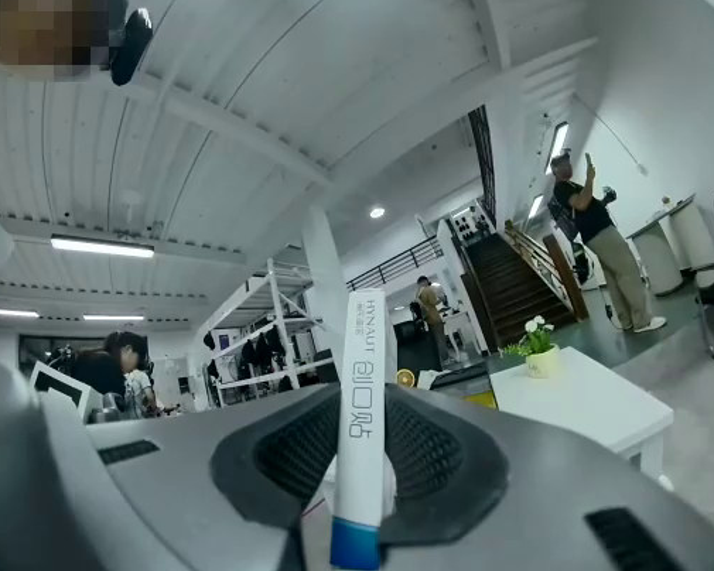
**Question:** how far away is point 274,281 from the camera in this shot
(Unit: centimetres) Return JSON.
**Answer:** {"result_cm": 182.6}

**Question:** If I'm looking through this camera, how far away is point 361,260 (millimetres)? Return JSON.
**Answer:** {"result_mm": 9005}

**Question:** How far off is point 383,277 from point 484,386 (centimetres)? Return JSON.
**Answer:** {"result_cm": 790.7}

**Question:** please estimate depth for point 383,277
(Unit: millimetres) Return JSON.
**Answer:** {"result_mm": 8378}

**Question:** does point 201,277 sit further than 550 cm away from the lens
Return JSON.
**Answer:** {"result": false}

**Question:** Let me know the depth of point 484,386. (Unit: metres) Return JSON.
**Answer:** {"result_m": 0.524}

